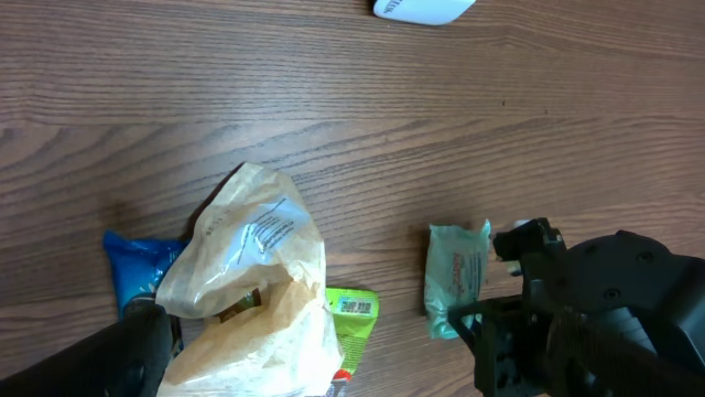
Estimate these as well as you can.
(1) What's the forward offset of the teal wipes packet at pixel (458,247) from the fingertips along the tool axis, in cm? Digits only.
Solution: 22.8
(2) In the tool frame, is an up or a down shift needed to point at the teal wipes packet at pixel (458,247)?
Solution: down
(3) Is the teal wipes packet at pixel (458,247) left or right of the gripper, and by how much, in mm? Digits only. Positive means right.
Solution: 104
